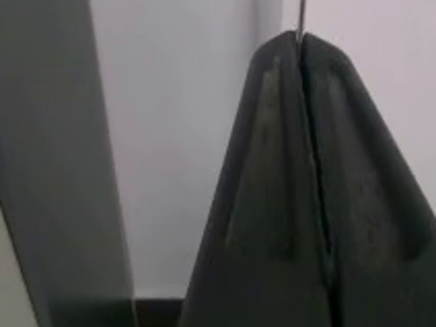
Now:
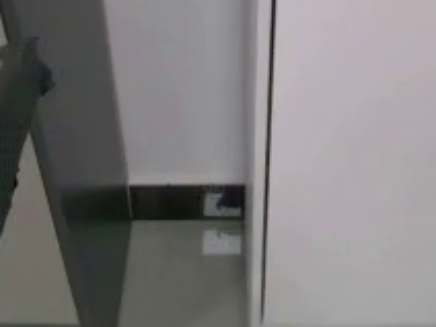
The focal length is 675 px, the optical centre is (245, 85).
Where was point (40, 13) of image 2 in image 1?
[51, 222]
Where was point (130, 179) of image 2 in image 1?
[136, 294]
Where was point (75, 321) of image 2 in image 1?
out of view
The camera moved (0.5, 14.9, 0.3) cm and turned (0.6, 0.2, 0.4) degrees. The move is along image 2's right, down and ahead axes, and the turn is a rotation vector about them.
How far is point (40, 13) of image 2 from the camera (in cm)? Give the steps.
In image 1: (51, 222)
Lens distortion: small
With the camera's turn undone = (51, 222) rotated by (-0.6, -0.2, -0.4) degrees = (49, 231)
Shift in y = 231 - 13 = 218 px
Pixels from centre = 231 - 85 = 146 px
Depth = (focal length × move down - pixels from centre × move ahead) / shift = (675 × 14.9 - 146 × 0.3) / 218 = (10057.5 - 43.8) / 218 = 10013.7 / 218 = 45.9 cm
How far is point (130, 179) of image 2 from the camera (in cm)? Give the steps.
In image 1: (136, 294)
Lens distortion: small
With the camera's turn undone = (136, 294) rotated by (-0.6, -0.2, -0.4) degrees = (135, 303)
Shift in y = 303 - 179 = 124 px
Pixels from centre = 303 - 85 = 218 px
Depth = (focal length × move down - pixels from centre × move ahead) / shift = (675 × 14.9 - 218 × 0.3) / 124 = (10057.5 - 65.4) / 124 = 9992.1 / 124 = 80.6 cm
